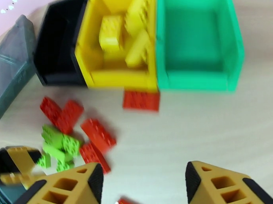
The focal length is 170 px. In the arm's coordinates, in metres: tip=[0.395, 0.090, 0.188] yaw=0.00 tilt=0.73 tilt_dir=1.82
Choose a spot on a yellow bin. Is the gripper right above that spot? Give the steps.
Yellow bin: at (116, 79)
Where the gripper would land: (167, 141)
Error right in the picture ≈ -0.071 m
Error up in the picture ≈ 0.098 m
Picture right, in the arm's axes = (cos(yaw), sin(yaw)) = (cos(0.00), sin(0.00)) = (1.000, 0.000)
Picture up, in the arm's axes = (-sin(yaw), cos(yaw)) = (0.000, 1.000)
Move = error right × picture right + error up × picture up = -0.071 × (1.000, 0.000) + 0.098 × (0.000, 1.000) = (-0.071, 0.098) m
New position = tip + move = (0.395, 0.090) + (-0.071, 0.098) = (0.324, 0.188) m
Length of the move = √((-0.071)² + 0.098²) = 0.121 m
Lined up (within 0.02 m)? 0.121 ≥ 0.02, so no
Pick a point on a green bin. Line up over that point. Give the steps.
Green bin: at (196, 81)
Where the gripper would land: (167, 141)
Error right in the picture ≈ 0.048 m
Error up in the picture ≈ 0.087 m
Picture right, in the arm's axes = (cos(yaw), sin(yaw)) = (cos(0.00), sin(0.00)) = (1.000, 0.000)
Picture up, in the arm's axes = (-sin(yaw), cos(yaw)) = (0.000, 1.000)
Move = error right × picture right + error up × picture up = 0.048 × (1.000, 0.000) + 0.087 × (0.000, 1.000) = (0.048, 0.087) m
New position = tip + move = (0.395, 0.090) + (0.048, 0.087) = (0.443, 0.177) m
Length of the move = √(0.048² + 0.087²) = 0.099 m
Already lined up (within 0.02 m)? 0.099 ≥ 0.02, so no
